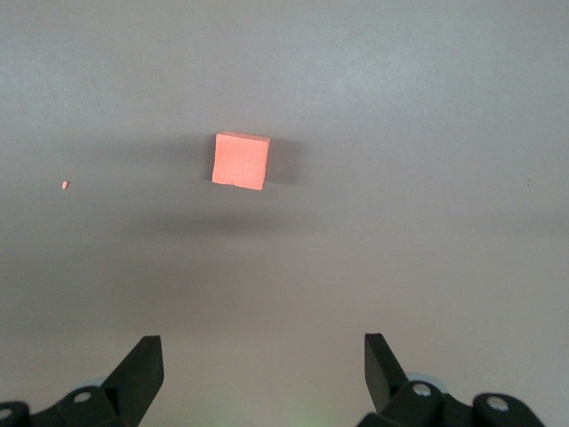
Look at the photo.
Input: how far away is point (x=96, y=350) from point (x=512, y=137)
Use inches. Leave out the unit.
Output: 27.6
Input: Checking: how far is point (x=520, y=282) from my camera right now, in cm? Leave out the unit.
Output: 51.0
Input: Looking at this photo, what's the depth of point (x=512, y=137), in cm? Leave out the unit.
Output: 45.1
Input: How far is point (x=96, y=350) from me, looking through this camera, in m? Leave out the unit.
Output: 0.560
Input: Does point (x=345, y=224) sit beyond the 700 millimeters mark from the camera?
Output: No.
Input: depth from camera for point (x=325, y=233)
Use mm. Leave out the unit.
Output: 495
